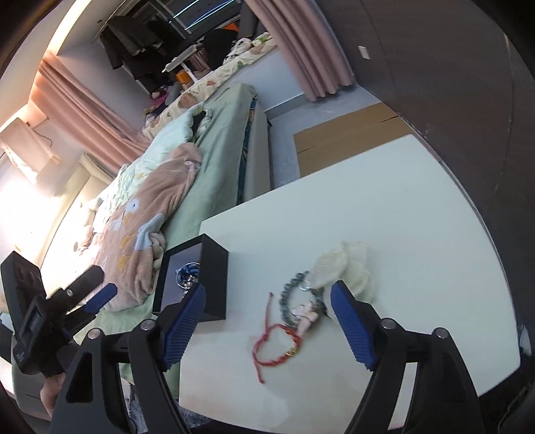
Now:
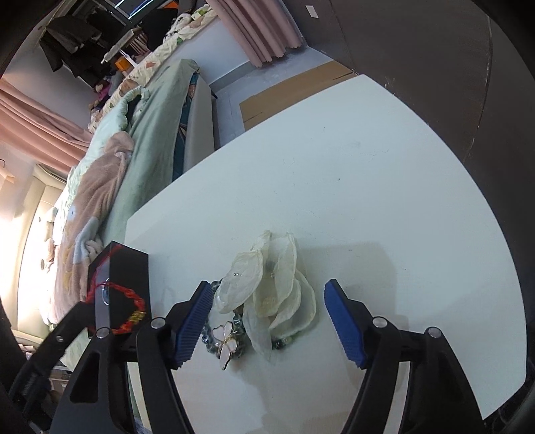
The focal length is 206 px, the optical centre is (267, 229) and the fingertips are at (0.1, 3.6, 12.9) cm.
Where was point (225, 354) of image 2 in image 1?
[305, 324]
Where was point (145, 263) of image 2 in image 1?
[226, 259]
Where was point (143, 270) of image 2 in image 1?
[224, 264]
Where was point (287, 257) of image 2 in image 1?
[358, 257]
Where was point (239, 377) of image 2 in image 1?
[314, 343]
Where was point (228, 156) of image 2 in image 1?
[306, 186]
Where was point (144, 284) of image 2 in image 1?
[224, 274]
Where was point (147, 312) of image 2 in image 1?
[224, 296]
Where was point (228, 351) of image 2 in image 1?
[308, 321]
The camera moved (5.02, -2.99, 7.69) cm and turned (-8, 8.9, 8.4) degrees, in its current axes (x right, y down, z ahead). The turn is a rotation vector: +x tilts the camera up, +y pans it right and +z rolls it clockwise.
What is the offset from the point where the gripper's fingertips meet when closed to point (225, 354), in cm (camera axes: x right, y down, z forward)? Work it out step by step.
Match in image 1: (305, 324)
Lens distortion: too large to triangulate
Depth ≈ 13.6 cm
Right of the camera ≈ -3.2 cm
Down from the camera ≈ 9.7 cm
Offset = (right, down, depth) − fingertips = (-3.2, 9.7, 13.6) − (0.1, 3.6, 12.9) = (-3.3, 6.1, 0.7) cm
Between the fingers? no
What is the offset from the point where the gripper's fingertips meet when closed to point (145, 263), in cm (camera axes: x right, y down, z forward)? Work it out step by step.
Match in image 1: (226, 259)
Lens distortion: too large to triangulate
Depth ≈ 23.5 cm
Right of the camera ≈ -16.2 cm
Down from the camera ≈ 4.6 cm
Offset = (right, down, depth) − fingertips = (-16.2, 4.6, 23.5) − (0.1, 3.6, 12.9) = (-16.3, 1.0, 10.6) cm
Between the fingers? no
